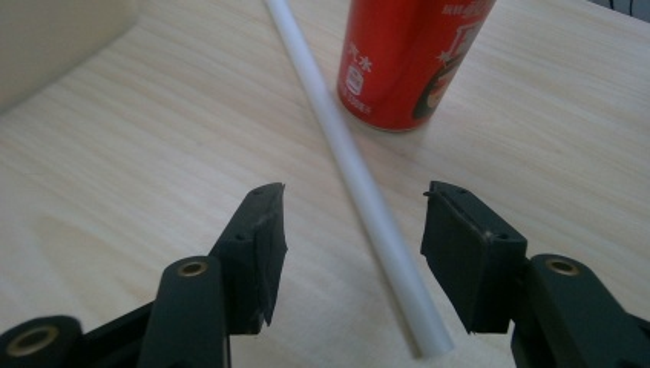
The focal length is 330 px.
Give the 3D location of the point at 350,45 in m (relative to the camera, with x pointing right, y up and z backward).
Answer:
(0.012, 0.064, -0.154)

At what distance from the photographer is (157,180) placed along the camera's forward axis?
0.15 meters

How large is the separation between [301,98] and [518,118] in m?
0.13

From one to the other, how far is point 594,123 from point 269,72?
0.643ft

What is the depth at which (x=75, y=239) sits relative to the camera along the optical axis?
13.5 centimetres

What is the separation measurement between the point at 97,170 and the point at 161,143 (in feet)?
0.10

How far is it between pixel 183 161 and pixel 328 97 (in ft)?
0.28

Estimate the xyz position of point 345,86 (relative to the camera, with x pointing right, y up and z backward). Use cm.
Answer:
(1.1, 5.0, -17.2)

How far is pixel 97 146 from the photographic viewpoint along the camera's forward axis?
0.16m

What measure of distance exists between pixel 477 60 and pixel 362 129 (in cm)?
10.2

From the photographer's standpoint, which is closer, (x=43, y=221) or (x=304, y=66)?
(x=43, y=221)

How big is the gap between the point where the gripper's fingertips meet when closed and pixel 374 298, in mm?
48

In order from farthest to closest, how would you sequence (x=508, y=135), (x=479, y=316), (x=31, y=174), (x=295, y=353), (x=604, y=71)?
(x=604, y=71) > (x=508, y=135) > (x=31, y=174) > (x=295, y=353) > (x=479, y=316)

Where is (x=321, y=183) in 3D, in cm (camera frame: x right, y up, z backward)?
(-0.2, 0.0, -16.0)

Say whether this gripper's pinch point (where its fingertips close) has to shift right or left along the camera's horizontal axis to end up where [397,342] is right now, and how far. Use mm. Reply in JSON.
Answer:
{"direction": "right", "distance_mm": 20}

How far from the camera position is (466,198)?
0.09 m

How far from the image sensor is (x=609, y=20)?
25.6cm

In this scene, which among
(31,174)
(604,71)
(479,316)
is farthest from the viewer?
(604,71)

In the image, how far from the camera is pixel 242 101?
0.18m

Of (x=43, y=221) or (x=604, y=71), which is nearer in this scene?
(x=43, y=221)

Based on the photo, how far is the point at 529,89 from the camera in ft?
0.68

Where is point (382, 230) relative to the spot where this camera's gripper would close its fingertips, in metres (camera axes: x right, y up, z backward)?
(0.017, -0.015, -0.038)

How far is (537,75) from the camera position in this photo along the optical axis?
0.704ft

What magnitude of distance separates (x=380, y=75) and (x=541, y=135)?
107 millimetres

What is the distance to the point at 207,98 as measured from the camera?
0.18 m

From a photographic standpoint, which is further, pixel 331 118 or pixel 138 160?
pixel 331 118

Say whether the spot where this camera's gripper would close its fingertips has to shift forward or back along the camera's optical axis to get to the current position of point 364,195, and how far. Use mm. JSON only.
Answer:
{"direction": "forward", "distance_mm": 46}
